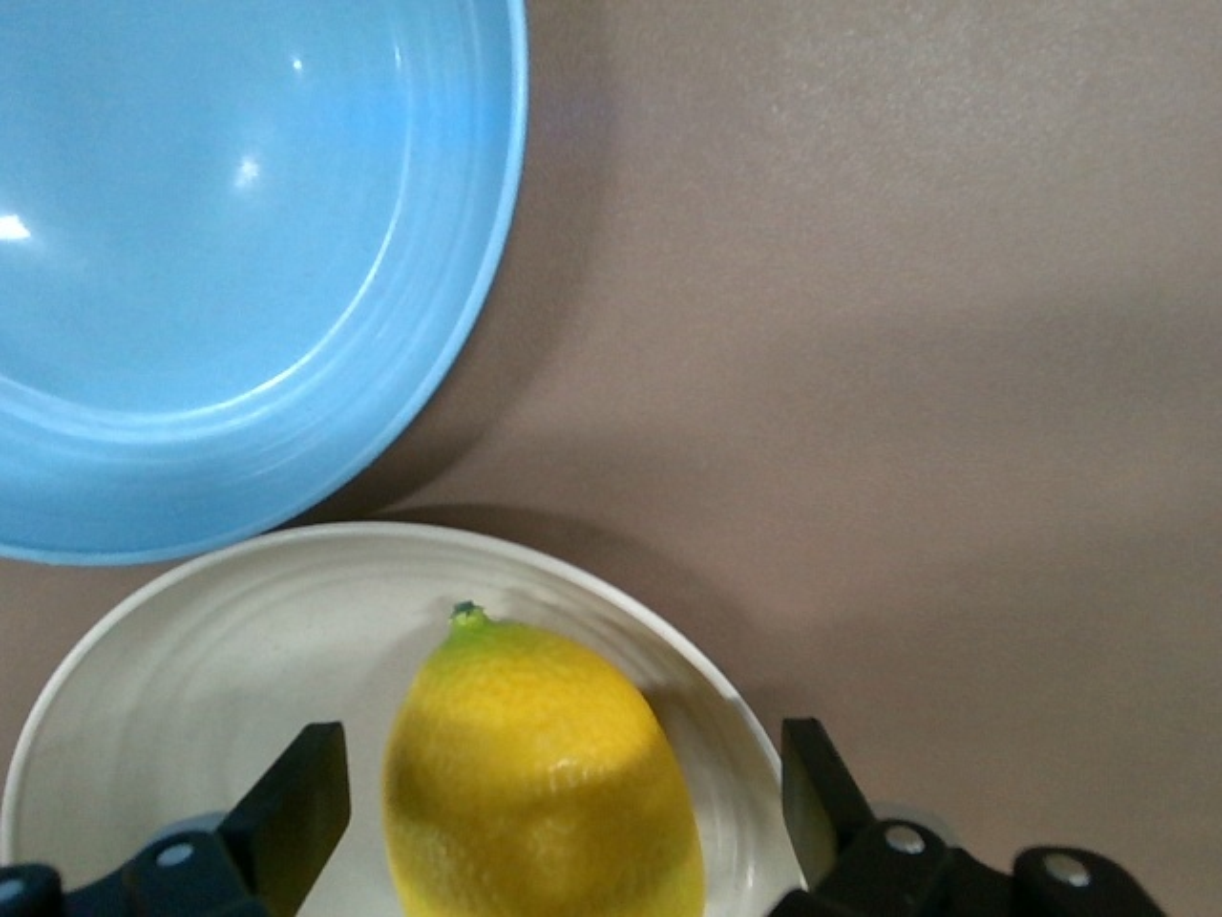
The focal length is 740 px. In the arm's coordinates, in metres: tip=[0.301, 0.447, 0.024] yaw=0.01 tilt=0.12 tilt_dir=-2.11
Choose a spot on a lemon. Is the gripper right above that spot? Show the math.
Lemon: pixel (533, 765)
Spot straight below the gripper: (567, 730)
Error right in the image: about -0.004 m
Error up in the image: about 0.006 m (measured in the arm's xy plane; from this camera angle, the point appears below the landing spot)
Image right, in the arm's axes = (cos(yaw), sin(yaw)) = (cos(0.01), sin(0.01)) = (1.000, 0.010)
Image up, in the arm's axes = (-sin(yaw), cos(yaw)) = (-0.010, 1.000)
Move = error right * image right + error up * image up = -0.004 * (1.000, 0.010) + 0.006 * (-0.010, 1.000) = (-0.004, 0.006) m
Target = tip + move = (0.301, 0.447) + (-0.004, 0.006) = (0.297, 0.453) m
Length of the move = sqrt((-0.004)^2 + 0.006^2) = 0.007 m
Lined up (within 0.02 m)? 0.007 < 0.02, so yes
